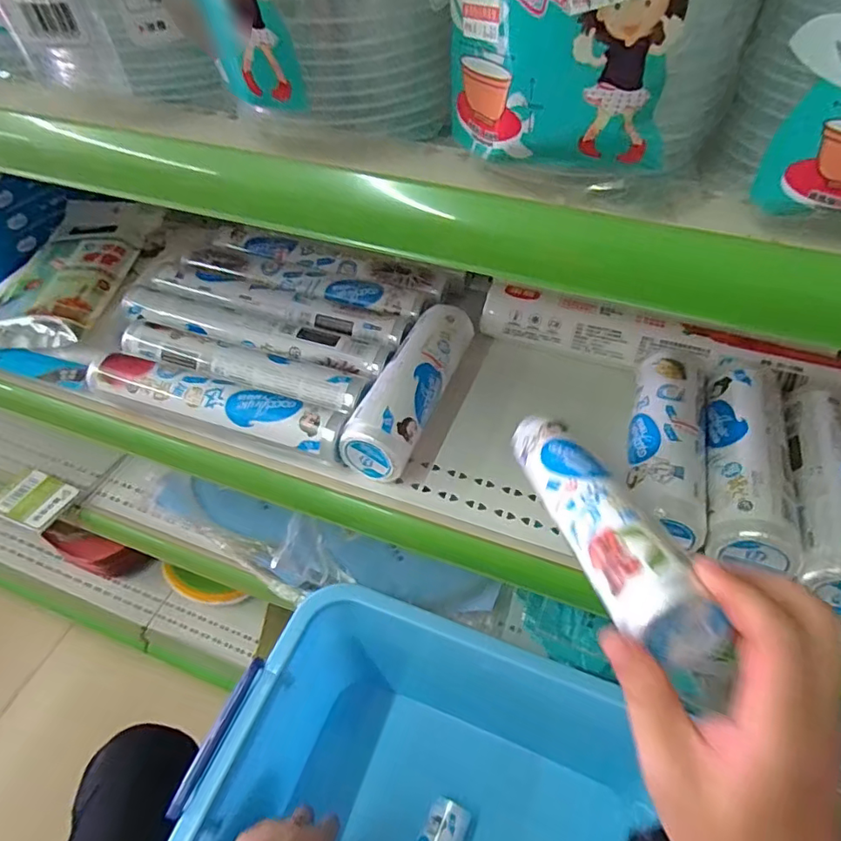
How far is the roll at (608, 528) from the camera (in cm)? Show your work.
Edges: (533, 417), (698, 667)
True span ≈ 18.8 cm
Apparent span = √((698 − 533)² + (667 − 417)²) = 300 px
Focal length ≈ 540 px
Distance = focal length × true span / apparent span = 540 × 18.8 / 300 = 33.8 cm
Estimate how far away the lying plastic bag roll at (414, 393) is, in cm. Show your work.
Edges: (450, 305), (361, 475)
True span ≈ 17.9 cm
Apparent span = √((450 − 361)² + (475 − 305)²) = 192 px
Distance = focal length × true span / apparent span = 540 × 17.9 / 192 = 50.3 cm
